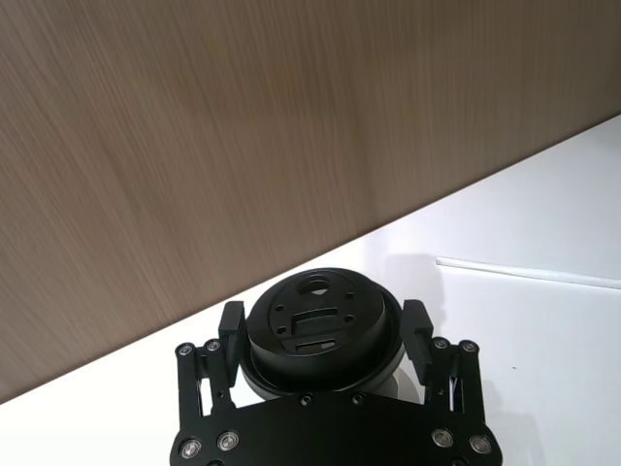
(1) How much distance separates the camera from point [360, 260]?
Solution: That's 41.4 cm.
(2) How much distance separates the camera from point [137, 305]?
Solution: That's 36.6 cm.
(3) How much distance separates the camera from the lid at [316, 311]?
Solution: That's 17.0 cm.
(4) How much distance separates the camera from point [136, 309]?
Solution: That's 36.7 cm.
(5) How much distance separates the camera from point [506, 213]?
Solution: That's 42.5 cm.
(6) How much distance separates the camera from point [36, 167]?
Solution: That's 28.8 cm.
